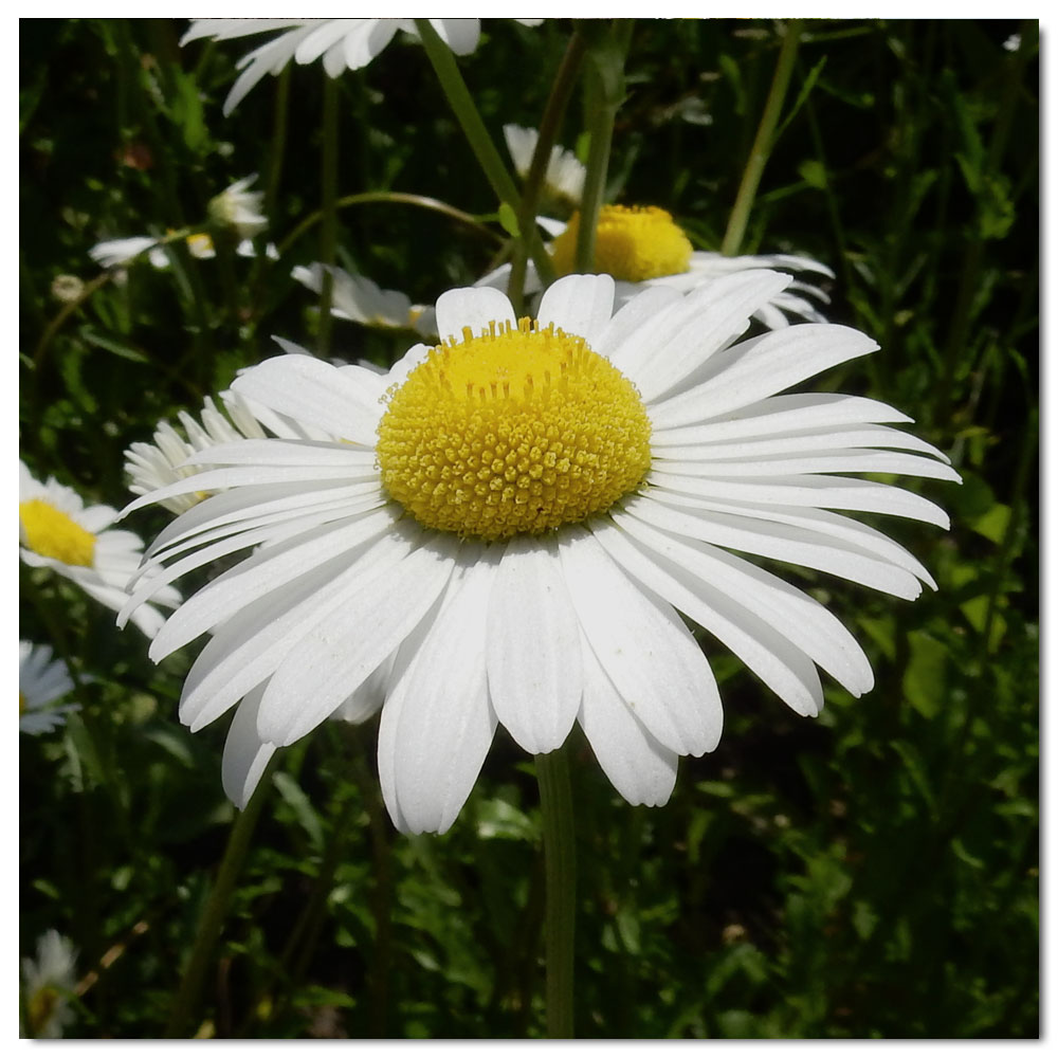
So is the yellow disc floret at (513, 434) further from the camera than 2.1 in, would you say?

yes

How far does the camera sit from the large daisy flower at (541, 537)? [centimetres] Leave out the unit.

12.5

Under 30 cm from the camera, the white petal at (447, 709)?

yes

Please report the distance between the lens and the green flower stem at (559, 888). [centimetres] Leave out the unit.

12.4

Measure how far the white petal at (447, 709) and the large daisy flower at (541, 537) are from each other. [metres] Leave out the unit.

0.018

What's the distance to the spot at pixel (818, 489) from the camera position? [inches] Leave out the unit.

4.9

